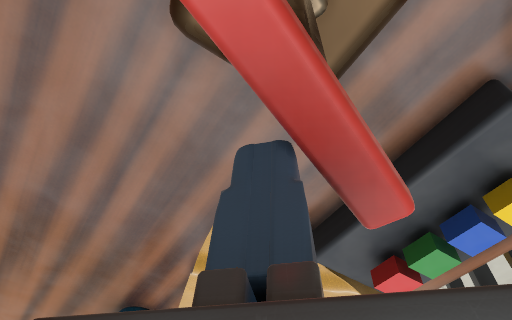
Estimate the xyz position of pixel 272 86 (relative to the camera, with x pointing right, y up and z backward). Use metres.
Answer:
(0.004, 0.020, -0.093)

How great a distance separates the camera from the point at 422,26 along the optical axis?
23.8 cm

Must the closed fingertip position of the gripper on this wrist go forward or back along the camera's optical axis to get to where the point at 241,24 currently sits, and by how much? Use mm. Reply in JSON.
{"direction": "back", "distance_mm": 47}

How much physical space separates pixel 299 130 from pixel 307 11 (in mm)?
64

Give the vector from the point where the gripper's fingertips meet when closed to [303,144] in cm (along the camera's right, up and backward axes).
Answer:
(0.8, 1.3, 2.6)

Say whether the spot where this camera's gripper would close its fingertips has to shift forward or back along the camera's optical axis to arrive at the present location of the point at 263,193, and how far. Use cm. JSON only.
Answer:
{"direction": "back", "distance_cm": 3.2}

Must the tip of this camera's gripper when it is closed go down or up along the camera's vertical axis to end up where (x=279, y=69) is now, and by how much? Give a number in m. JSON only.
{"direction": "up", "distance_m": 0.032}

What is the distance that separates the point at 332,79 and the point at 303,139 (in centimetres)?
1.9

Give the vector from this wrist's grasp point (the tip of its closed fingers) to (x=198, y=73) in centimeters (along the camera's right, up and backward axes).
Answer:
(-5.1, 7.5, -13.8)

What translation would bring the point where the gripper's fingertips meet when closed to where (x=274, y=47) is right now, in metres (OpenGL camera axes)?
(-0.002, 0.036, 0.044)

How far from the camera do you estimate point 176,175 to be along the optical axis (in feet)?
1.100

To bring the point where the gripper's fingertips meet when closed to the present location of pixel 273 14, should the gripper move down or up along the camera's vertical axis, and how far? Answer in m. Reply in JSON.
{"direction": "up", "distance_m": 0.043}

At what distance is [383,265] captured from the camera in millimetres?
321

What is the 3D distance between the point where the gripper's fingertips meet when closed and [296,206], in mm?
40

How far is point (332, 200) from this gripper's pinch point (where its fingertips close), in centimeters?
22.6

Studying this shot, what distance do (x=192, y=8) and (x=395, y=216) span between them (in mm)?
93

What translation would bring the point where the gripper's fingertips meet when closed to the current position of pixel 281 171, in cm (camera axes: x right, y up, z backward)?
(0.1, 0.5, 2.7)

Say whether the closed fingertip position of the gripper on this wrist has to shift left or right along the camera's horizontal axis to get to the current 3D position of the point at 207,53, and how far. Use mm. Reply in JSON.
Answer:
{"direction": "left", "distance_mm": 42}

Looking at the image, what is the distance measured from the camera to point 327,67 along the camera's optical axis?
9.5 cm

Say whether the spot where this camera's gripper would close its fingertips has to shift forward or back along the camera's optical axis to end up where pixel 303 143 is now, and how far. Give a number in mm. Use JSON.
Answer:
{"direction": "back", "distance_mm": 26}
